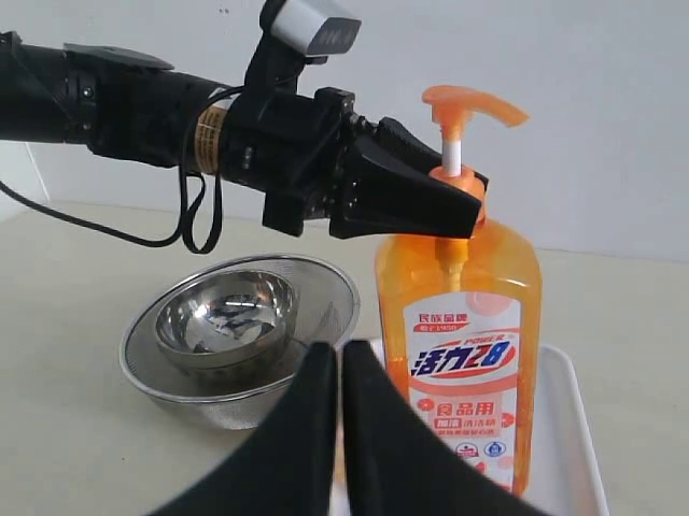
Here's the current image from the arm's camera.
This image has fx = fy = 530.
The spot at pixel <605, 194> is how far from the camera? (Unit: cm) roughly 61.5 cm
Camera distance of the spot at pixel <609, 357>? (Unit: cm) roughly 50.2 cm
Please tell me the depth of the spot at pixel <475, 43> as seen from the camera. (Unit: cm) roughly 58.9 cm
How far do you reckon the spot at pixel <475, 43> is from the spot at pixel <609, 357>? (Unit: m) roughly 0.354 m
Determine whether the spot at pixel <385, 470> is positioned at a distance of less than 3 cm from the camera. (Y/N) N
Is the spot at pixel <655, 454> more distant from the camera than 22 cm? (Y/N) Y
